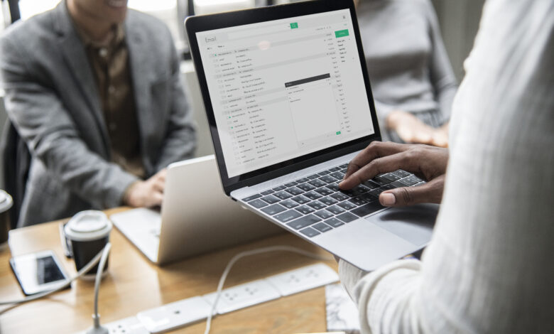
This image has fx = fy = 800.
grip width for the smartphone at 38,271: 0.07 m.
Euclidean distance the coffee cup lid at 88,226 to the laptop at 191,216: 0.17 m.
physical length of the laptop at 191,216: 0.28 m.
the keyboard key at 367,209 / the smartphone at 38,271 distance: 0.57 m.
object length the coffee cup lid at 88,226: 0.08 m.
